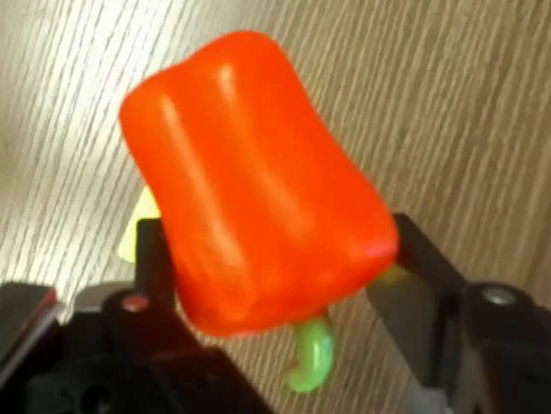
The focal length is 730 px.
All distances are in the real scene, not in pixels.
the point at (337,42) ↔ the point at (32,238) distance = 161 mm
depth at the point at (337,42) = 318 mm
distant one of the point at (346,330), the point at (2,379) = the point at (346,330)
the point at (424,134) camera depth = 318 mm
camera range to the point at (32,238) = 324 mm
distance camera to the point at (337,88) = 319 mm
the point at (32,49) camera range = 323 mm
